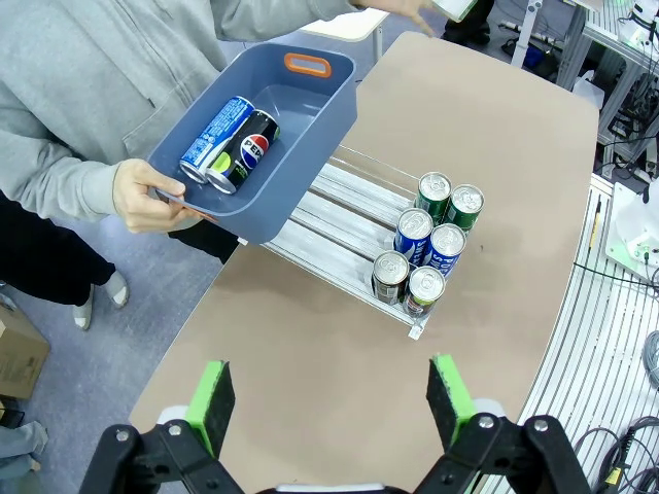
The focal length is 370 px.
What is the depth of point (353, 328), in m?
0.616
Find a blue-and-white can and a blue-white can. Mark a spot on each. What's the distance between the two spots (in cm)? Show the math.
Blue-and-white can: at (415, 221), depth ≈ 52.6 cm
Blue-white can: at (222, 128), depth ≈ 48.2 cm
Gap in the image plane ≈ 30.1 cm
Depth gap = 52.6 - 48.2 = 4.4 cm
Distance = √(gap in the image plane² + depth gap²) = √(30.1² + 4.4²) = 30.4 cm
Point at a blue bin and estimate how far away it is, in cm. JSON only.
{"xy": [303, 86], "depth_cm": 55.7}
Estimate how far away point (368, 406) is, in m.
0.562
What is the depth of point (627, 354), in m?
0.639
